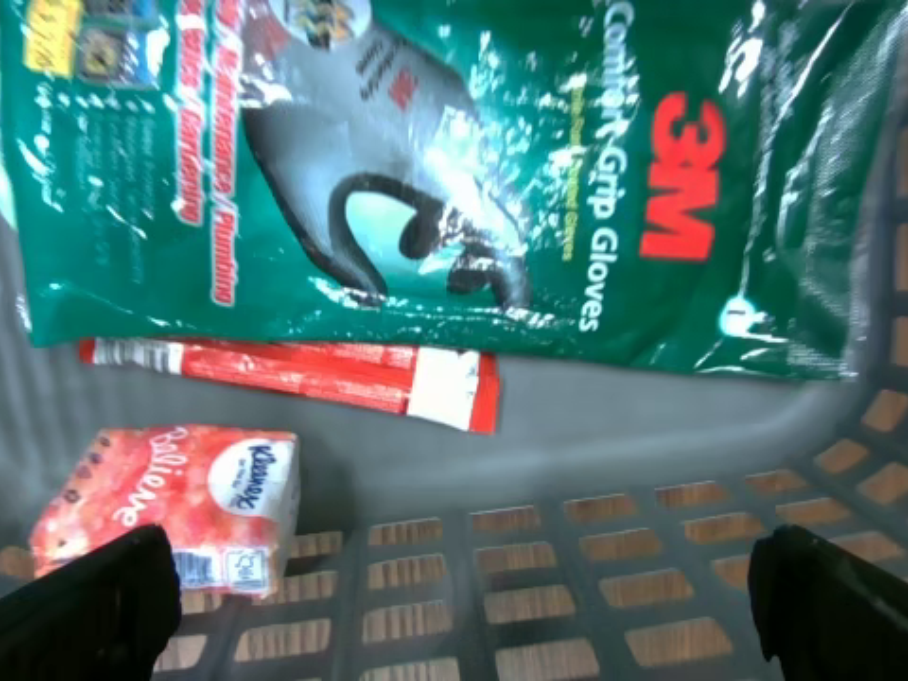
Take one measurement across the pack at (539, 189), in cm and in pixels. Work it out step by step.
Physical size: about 29.9 cm
Edge pixels: (16, 189), (876, 189)
Size in the image = 876 - 16 = 860 px
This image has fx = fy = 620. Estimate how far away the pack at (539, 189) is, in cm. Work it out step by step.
Depth = focal length * physical size / size in the image = 620 * 29.9 / 860 = 21.6 cm
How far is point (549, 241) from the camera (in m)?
0.211
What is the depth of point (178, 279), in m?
0.196
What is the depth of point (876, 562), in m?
0.194
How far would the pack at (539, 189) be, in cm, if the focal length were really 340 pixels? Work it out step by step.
Depth = focal length * physical size / size in the image = 340 * 29.9 / 860 = 11.8 cm
